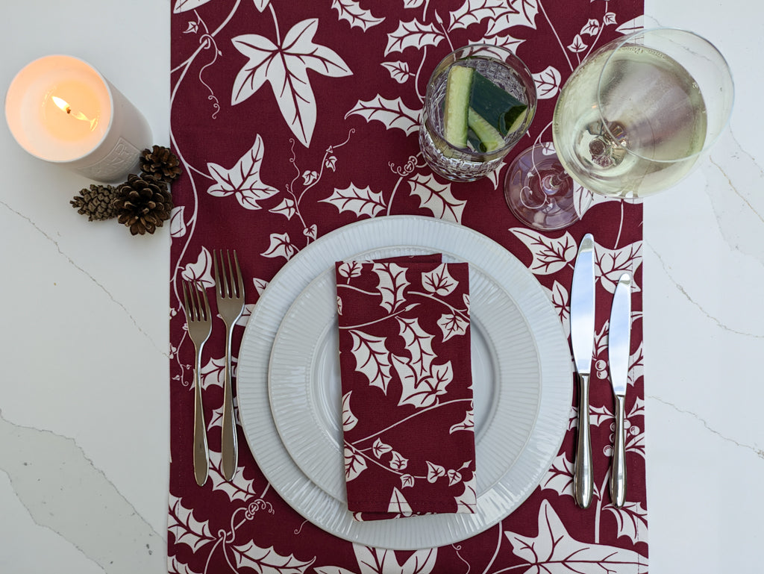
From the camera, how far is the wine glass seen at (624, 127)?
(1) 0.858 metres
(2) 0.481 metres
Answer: (2)
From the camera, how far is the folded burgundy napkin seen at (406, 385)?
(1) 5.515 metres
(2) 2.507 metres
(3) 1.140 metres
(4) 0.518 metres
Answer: (4)
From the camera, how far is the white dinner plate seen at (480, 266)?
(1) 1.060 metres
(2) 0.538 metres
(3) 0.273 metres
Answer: (2)
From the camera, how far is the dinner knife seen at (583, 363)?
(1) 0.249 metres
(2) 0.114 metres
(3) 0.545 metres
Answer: (3)
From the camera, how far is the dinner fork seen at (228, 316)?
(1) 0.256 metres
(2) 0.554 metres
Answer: (2)
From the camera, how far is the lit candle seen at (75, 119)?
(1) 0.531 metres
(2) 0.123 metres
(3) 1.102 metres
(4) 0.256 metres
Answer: (1)
